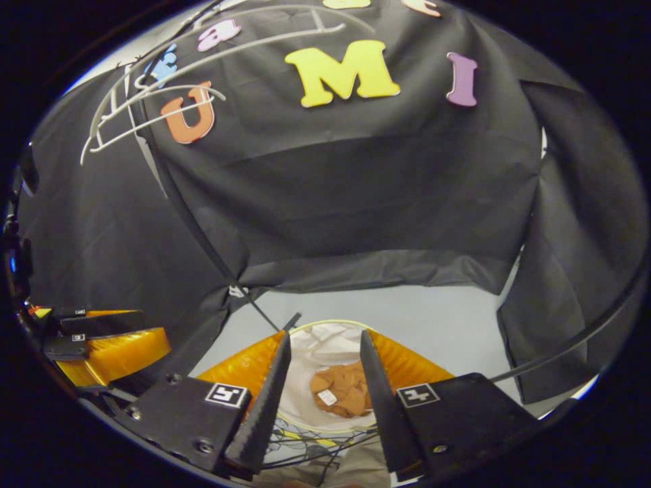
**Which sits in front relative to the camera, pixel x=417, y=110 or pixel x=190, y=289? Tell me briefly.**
Looks like pixel x=417, y=110.

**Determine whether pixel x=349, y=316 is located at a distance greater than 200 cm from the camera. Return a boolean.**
False

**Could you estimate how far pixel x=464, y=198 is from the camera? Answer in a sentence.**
The camera is 81.1 cm from pixel x=464, y=198.

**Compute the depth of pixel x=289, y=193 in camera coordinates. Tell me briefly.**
Maybe 91.7 cm.

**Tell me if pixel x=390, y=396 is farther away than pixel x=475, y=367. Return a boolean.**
False

